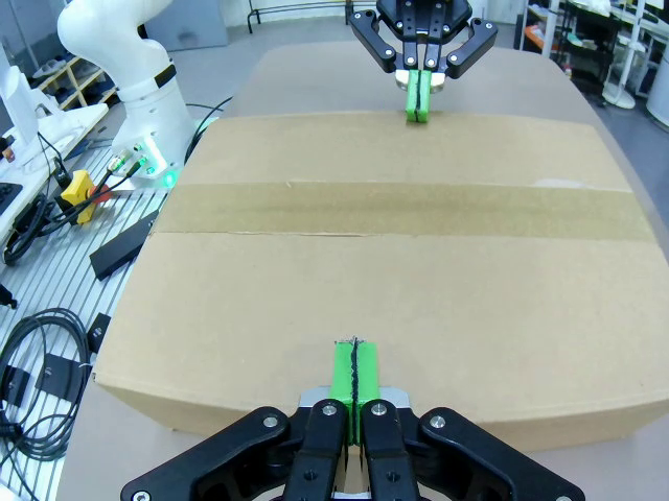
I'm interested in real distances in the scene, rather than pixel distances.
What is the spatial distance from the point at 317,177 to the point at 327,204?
28 millimetres

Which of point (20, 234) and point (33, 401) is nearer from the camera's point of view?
point (33, 401)

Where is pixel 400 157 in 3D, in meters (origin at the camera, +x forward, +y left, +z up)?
(0.255, -0.044, 0.071)

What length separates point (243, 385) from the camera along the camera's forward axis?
165 mm

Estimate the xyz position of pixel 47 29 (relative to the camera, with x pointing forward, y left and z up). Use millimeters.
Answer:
(2067, 2447, 1946)

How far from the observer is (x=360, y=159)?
25.7 centimetres

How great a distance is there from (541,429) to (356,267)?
12.9cm

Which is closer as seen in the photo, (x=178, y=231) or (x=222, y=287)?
(x=222, y=287)

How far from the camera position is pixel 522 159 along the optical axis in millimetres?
244

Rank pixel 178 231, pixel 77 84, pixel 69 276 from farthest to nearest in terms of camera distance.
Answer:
pixel 77 84
pixel 69 276
pixel 178 231

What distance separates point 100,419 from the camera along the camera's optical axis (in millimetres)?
254

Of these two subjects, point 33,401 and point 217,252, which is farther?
point 33,401

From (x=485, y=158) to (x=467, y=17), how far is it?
5.06 inches

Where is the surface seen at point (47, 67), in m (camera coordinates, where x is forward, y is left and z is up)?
(2.004, 2.211, 1.472)

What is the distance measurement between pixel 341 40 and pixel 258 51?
27.40 inches

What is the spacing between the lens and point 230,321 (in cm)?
18.6

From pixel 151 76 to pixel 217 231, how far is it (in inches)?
19.52

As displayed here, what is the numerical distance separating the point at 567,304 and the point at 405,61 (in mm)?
210

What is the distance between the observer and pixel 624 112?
2.067m

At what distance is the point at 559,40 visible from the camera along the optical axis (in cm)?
201.9

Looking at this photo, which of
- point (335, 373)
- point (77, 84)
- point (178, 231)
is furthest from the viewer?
point (77, 84)

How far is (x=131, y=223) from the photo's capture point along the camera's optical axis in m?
0.612

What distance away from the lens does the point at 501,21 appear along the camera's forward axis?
3.087m
